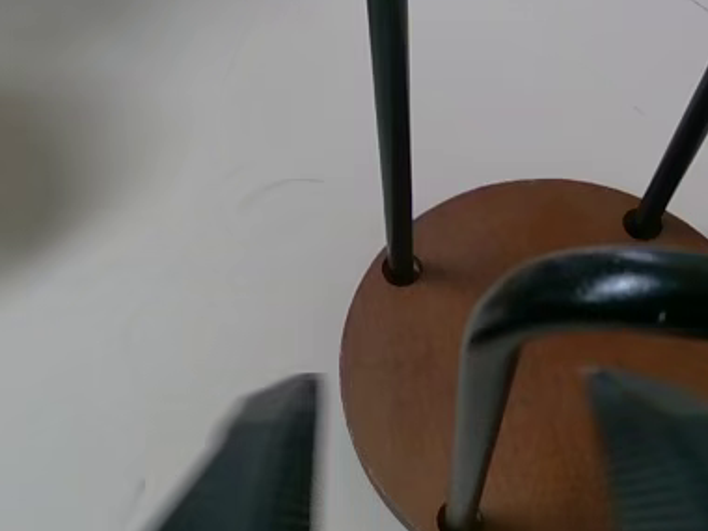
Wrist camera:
[request] Say how much deeper point x=107, y=142 sits than point x=107, y=474. In centimetres, please.
[reply] 4.8 cm
[request] Which one is closer up, point x=259, y=49 or point x=565, y=325?
[reply] point x=565, y=325
[request] camera to point x=19, y=108 longer than camera to point x=699, y=138? Yes or no?
[reply] yes
